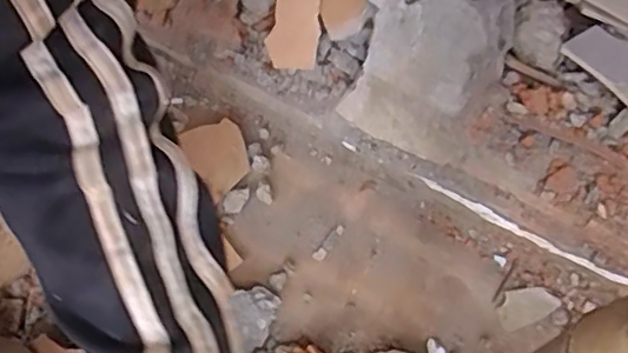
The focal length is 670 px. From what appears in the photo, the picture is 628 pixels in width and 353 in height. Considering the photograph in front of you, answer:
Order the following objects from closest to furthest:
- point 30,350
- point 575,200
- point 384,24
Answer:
point 30,350, point 384,24, point 575,200

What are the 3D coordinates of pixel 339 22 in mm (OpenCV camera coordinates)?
(36, -214, 932)

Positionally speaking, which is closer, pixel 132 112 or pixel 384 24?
pixel 132 112

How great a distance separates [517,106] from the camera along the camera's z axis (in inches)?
34.85

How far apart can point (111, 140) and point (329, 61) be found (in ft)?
2.300

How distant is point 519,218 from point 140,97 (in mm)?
734

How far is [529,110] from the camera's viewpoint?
89.1 cm

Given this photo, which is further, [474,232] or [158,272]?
[474,232]

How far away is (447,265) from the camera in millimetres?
928

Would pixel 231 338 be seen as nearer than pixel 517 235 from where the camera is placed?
Yes

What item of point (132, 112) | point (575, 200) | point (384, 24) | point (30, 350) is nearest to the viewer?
point (132, 112)

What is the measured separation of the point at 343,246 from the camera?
927mm

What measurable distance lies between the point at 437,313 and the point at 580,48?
39.5 centimetres

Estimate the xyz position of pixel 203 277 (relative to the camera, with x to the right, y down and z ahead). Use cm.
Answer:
(-5.3, 4.8, 31.7)

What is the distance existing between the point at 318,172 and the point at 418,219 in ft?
0.519

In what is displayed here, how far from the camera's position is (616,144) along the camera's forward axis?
2.909ft

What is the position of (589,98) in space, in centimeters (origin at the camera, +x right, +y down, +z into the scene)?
(36.1, -10.3, 89.8)

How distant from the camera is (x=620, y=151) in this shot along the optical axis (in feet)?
2.902

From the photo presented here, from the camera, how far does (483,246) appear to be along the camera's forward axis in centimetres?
94.6

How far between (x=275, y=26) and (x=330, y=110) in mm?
144

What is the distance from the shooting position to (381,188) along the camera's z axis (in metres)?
0.973

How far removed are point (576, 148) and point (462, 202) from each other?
0.163 metres

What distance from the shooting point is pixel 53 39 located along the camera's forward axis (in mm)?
272
